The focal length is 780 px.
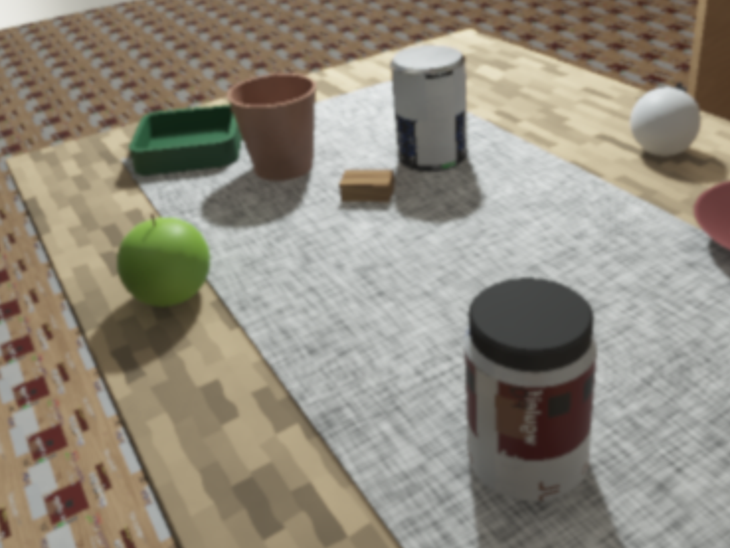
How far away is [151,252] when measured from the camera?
23.29 inches

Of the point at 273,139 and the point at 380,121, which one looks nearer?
the point at 273,139

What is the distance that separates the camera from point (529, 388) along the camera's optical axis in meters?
0.391

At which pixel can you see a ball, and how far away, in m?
(665, 121), 0.724 m

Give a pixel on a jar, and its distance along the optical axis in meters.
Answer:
(529, 386), 0.390 meters

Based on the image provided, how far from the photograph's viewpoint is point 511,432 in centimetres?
41.1

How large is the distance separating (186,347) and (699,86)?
1.117 metres

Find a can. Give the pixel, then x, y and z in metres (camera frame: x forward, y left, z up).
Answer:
[430,107], at (0.732, -0.062, 0.158)

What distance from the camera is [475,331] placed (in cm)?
40.0

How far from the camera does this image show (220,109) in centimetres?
89.8

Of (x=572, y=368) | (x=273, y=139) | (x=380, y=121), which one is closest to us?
(x=572, y=368)

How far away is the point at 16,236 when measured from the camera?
94.86 inches

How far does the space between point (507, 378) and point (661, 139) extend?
1.440 feet

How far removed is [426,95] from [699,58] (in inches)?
31.69

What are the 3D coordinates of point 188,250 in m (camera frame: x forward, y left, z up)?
(0.602, 0.135, 0.019)

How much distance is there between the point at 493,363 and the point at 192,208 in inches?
17.38

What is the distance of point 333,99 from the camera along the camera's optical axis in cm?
95.9

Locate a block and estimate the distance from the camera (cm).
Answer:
(366, 184), 72.8 cm

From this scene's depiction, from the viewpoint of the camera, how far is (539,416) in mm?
400

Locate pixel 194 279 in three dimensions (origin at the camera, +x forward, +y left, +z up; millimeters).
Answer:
(609, 132, -4)
